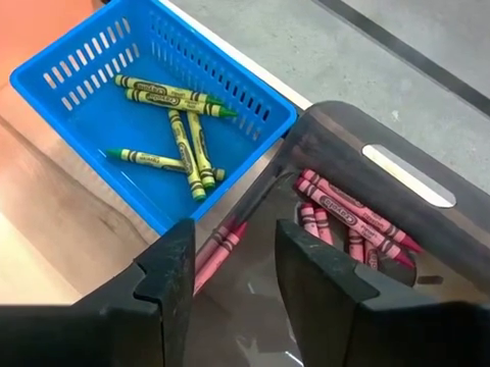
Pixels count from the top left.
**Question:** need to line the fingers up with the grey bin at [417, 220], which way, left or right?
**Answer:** right

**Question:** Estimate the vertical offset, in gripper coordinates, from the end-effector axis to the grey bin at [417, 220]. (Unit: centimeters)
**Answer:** 4.3 down

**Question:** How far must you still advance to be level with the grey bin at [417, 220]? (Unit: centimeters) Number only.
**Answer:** 9.5

